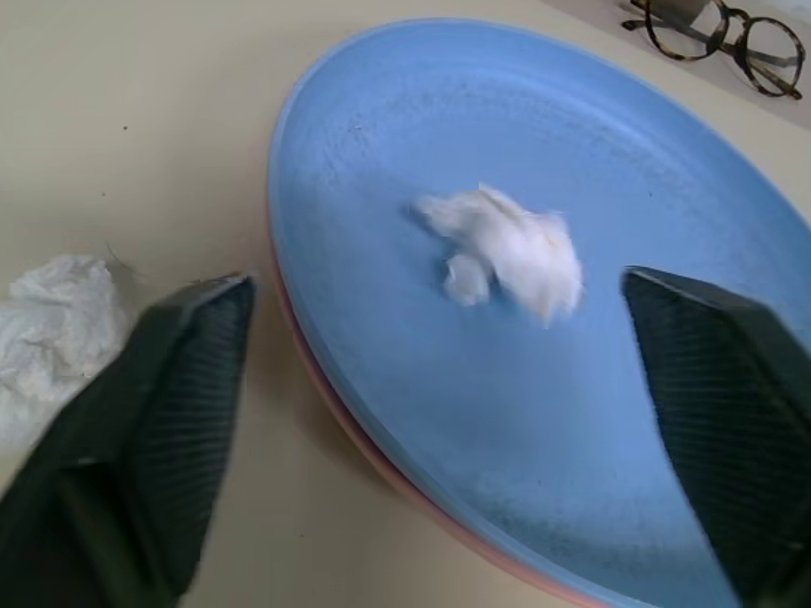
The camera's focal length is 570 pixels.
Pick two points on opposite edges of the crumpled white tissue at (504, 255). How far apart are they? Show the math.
Actual span ~ 4.3 cm
Opposite edges: (479, 186), (525, 310)
Apparent span = sqrt((525 - 479)**2 + (310 - 186)**2) = 132 px
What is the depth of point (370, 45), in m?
0.179
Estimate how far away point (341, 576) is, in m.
0.121
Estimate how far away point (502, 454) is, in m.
0.136
